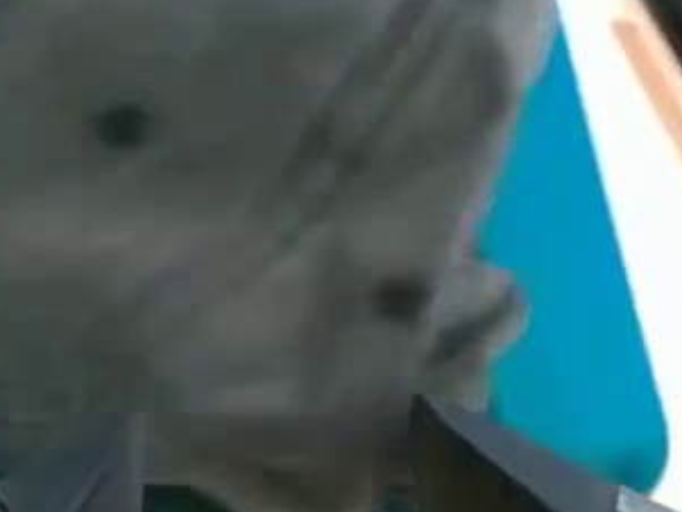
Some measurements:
1. depth from camera for the dark grey hat @ 180,200
11.2 centimetres
2. Give me the direct distance from the point at 225,261 to the dark grey hat @ 180,200.
1.2 centimetres
3. Depth of the point at 671,406 from the viewer?
26.3 centimetres
